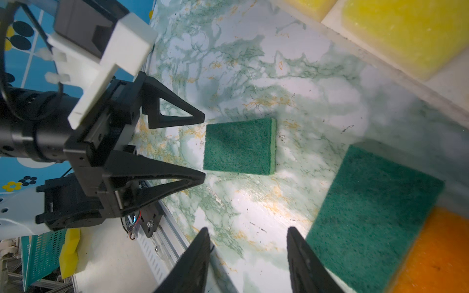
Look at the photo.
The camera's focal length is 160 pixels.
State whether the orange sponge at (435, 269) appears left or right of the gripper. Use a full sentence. With respect to the fingers, the orange sponge at (435, 269) is located on the right.
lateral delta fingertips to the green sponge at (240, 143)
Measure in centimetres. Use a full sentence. The lateral offset of the green sponge at (240, 143) from the gripper fingertips is 0.8 cm to the left.
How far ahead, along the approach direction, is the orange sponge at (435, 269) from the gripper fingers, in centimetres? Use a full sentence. Looking down the gripper's axis, the fingertips are behind the orange sponge at (435, 269) by 0.6 cm.
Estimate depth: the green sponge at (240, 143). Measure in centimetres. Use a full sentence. Seen from the camera, the green sponge at (240, 143) lies at a depth of 23.1 cm.
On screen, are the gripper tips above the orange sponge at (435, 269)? Yes.
